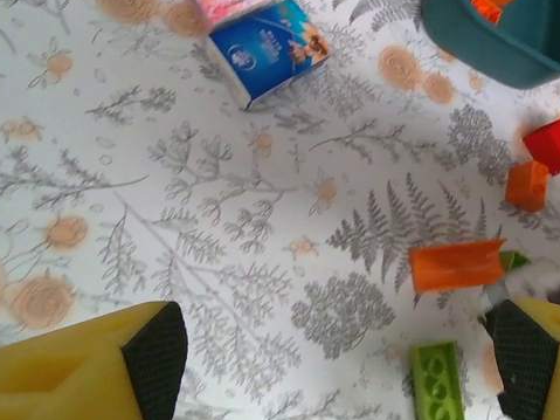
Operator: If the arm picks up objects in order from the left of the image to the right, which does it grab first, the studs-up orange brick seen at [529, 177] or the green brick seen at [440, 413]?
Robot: The green brick.
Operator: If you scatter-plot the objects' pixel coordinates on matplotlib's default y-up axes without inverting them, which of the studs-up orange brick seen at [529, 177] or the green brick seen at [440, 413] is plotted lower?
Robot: The studs-up orange brick.
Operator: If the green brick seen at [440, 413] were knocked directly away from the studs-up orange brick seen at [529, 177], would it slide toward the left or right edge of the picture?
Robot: Left.
